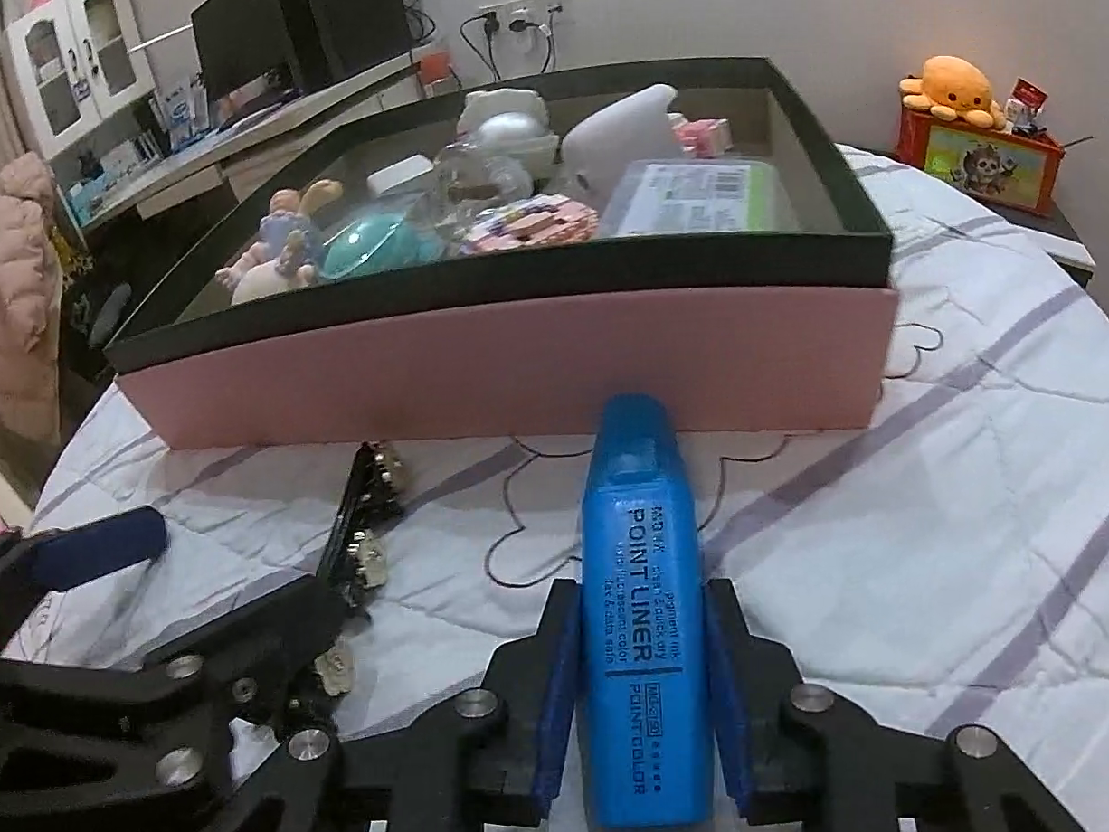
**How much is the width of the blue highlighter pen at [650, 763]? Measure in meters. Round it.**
About 0.02 meters

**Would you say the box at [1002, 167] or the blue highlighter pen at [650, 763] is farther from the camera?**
The box

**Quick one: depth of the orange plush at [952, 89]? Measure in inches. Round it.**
About 28 inches

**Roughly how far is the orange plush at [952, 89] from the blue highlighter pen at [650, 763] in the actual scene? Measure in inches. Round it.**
About 44 inches

